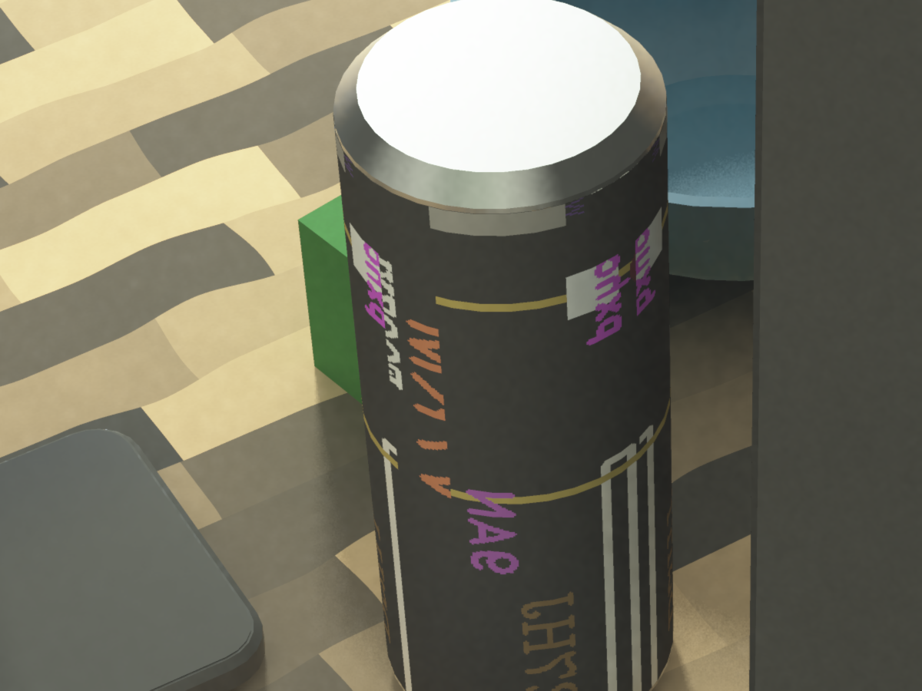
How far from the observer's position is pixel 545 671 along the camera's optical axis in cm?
57.4

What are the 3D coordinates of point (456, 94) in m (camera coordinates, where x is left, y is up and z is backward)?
(0.001, 0.040, -0.517)

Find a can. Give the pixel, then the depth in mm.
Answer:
(513, 345), 521 mm

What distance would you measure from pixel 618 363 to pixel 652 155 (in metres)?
0.038

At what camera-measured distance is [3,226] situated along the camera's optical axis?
707mm

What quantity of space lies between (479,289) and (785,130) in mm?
127

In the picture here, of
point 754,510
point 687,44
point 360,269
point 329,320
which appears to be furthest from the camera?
point 687,44

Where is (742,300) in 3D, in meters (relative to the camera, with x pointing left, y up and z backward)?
(-0.058, 0.009, -0.677)

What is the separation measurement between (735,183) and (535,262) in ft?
0.642

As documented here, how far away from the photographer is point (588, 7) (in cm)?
71.9

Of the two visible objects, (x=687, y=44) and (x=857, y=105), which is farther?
(x=687, y=44)

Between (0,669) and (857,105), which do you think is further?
(0,669)

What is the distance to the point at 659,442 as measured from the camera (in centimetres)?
55.8

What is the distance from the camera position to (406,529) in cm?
56.2

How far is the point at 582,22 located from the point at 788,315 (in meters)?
0.128

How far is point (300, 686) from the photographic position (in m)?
0.606

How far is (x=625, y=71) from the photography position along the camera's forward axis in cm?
51.9

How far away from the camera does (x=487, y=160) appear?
50.4 cm
